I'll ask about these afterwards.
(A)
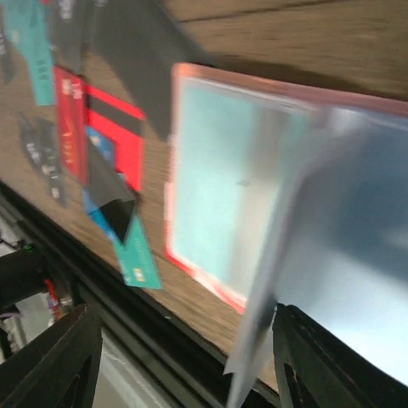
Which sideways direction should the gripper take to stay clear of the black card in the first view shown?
right

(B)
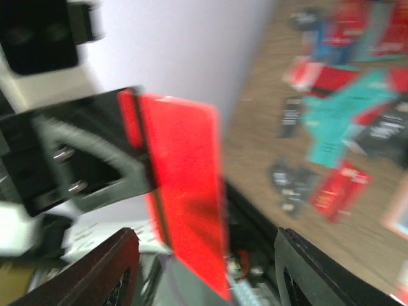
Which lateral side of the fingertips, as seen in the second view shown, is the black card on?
right

